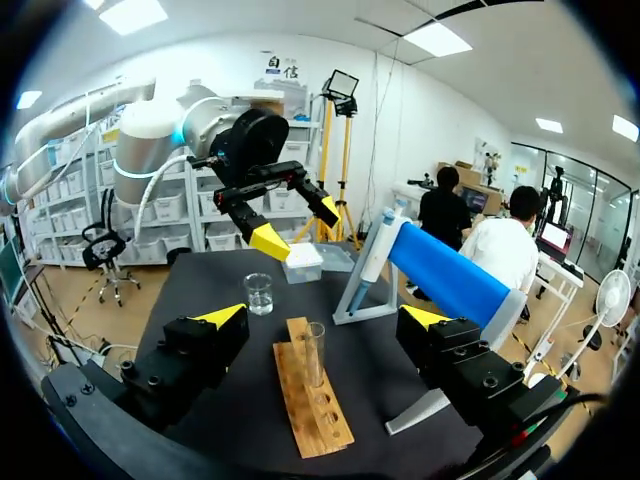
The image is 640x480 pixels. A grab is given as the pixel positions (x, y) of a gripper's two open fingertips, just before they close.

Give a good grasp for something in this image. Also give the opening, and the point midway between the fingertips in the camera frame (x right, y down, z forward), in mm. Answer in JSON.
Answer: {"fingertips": [[241, 293], [276, 289]], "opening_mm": 85, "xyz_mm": [-152, 135, 466]}

